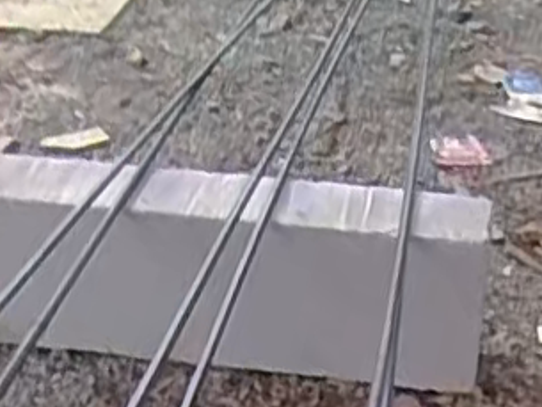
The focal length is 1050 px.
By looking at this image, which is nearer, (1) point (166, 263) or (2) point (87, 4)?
(1) point (166, 263)

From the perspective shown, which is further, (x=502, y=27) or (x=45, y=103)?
(x=502, y=27)

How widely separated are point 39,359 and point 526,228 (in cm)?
70.4

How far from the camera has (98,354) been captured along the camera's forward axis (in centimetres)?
119.6

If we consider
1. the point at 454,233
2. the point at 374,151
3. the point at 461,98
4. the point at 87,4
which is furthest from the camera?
the point at 87,4

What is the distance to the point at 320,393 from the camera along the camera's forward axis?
116.3cm

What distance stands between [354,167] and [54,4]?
76.7cm

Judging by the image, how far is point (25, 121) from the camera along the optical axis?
1656mm

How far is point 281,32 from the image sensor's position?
194.0 cm

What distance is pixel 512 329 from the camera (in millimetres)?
1271

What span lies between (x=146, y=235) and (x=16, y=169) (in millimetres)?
160

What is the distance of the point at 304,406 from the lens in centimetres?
114.7

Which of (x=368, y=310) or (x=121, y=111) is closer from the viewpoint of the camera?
(x=368, y=310)

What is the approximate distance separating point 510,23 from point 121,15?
0.77m

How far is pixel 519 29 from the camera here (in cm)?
209.1

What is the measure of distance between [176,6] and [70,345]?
1.02 meters

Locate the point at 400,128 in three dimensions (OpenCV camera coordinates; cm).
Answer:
(21.0, -12.1, 170.4)

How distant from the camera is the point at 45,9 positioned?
202.7 centimetres

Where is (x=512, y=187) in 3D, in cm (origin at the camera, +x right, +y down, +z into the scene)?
(36.5, -2.4, 157.5)

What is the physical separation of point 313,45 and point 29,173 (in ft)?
2.89

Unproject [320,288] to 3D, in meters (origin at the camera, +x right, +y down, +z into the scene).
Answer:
(0.052, 0.088, 1.091)

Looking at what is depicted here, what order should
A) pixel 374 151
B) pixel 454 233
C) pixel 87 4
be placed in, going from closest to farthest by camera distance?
pixel 454 233
pixel 374 151
pixel 87 4

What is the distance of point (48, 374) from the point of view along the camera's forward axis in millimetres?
1171
